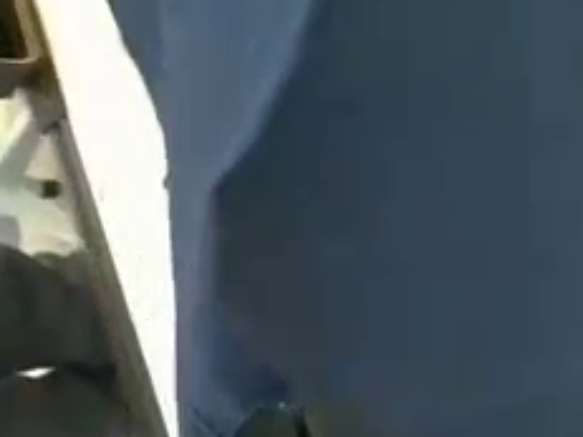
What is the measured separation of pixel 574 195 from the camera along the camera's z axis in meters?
0.22

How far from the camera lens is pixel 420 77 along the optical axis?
231mm

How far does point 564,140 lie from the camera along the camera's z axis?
21.9cm

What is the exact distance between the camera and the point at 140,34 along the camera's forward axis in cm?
31.7

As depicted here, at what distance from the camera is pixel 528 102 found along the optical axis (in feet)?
0.73

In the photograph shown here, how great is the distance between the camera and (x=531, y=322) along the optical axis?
225 millimetres

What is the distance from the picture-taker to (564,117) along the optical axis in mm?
218

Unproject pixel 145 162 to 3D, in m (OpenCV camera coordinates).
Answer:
(-0.058, -0.021, 0.323)

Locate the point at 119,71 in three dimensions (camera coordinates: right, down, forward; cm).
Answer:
(-6.9, -5.8, 32.8)

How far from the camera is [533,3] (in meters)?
0.22

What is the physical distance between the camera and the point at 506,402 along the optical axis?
23.0 centimetres
